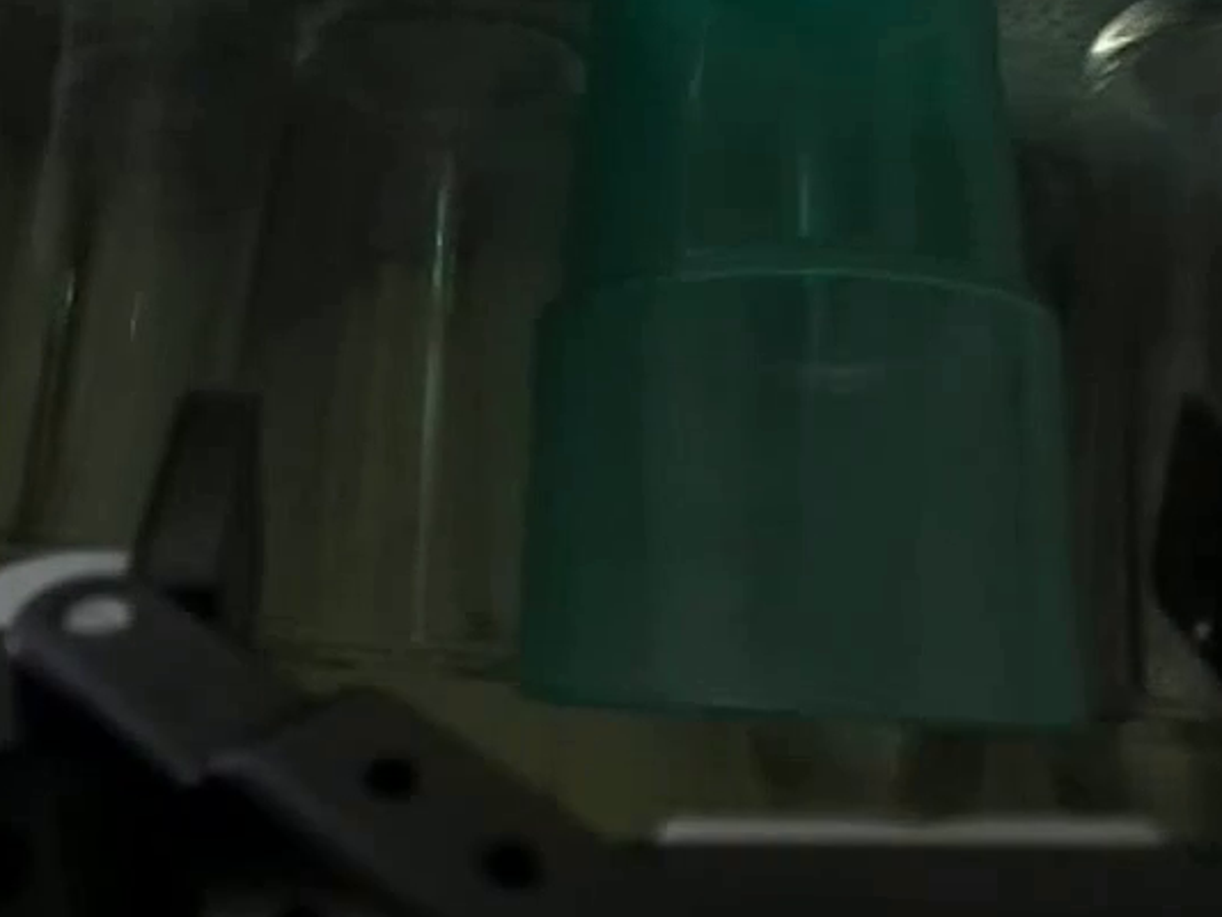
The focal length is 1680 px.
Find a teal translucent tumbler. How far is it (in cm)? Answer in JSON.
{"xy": [796, 489], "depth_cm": 23.0}
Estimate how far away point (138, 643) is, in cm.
11.2
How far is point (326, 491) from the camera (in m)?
0.335
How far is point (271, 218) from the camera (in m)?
0.344
